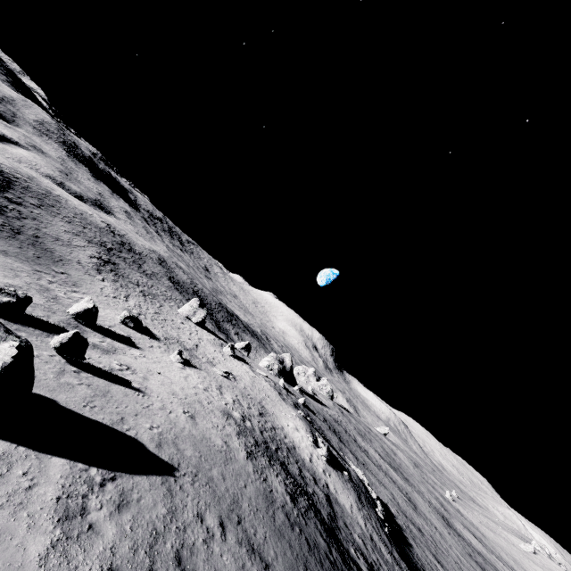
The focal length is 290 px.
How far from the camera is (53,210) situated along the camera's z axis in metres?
54.2

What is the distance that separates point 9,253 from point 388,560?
4735 cm

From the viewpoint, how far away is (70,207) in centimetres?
6450

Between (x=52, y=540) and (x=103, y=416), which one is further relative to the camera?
(x=103, y=416)

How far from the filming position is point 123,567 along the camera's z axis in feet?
23.2

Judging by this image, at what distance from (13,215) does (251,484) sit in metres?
48.4

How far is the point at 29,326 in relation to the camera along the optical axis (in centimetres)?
1762

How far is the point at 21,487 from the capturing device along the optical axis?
23.9 feet

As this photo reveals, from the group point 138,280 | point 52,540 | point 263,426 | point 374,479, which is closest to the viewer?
point 52,540

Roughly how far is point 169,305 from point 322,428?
39.5m

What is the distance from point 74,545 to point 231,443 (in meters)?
12.1

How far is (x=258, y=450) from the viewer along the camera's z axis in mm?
20719

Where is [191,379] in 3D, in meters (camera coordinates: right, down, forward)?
(-9.04, 9.04, 27.41)

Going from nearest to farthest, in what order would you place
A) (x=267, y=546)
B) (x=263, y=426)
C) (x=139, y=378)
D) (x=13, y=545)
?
(x=13, y=545)
(x=267, y=546)
(x=139, y=378)
(x=263, y=426)

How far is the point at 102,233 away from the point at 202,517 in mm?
72463

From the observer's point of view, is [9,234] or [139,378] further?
[9,234]

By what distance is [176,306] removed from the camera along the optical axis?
64812 millimetres

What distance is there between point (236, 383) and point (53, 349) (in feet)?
82.4

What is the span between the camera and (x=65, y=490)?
795cm

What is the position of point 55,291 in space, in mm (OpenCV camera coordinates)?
(-24820, 627, 30844)

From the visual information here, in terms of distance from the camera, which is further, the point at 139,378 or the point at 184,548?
the point at 139,378

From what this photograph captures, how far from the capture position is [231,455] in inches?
658

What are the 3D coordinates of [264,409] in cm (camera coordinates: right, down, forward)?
(-247, 1457, 3366)
